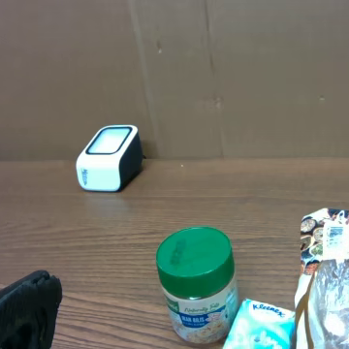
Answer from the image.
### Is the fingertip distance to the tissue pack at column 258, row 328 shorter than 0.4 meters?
yep

